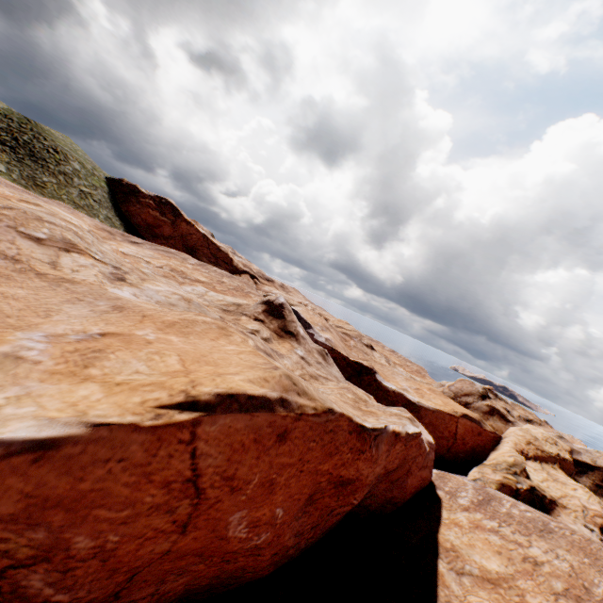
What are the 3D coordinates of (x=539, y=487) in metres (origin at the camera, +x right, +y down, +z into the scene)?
(20.24, 15.83, 25.66)

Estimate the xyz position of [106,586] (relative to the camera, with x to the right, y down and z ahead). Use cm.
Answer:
(-431, 631, 667)

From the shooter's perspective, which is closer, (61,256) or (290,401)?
(290,401)

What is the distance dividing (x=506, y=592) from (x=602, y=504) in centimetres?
2017

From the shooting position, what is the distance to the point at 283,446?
8094 mm

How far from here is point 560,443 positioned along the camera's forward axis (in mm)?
34094

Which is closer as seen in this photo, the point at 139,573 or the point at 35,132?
the point at 139,573

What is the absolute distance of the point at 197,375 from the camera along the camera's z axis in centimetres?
790

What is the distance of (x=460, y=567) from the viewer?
49.7ft

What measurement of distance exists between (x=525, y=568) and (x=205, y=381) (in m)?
18.9

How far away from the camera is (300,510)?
10.5 meters

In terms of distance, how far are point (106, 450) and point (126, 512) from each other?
5.25 ft

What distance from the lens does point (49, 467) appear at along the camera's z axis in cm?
486

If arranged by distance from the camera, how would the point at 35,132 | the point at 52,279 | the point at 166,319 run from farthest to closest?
the point at 35,132
the point at 52,279
the point at 166,319

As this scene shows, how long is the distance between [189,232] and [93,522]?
157ft

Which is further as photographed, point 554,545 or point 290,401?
point 554,545

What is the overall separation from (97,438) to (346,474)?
8.69 metres

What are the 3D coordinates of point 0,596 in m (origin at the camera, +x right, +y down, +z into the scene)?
(-5.50, 5.40, 5.51)

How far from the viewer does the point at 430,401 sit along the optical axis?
31922 mm

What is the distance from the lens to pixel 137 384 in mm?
6816

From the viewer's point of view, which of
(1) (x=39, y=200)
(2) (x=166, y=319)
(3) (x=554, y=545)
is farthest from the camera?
(1) (x=39, y=200)

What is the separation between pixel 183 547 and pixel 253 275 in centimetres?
5170

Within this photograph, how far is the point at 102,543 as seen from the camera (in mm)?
6004
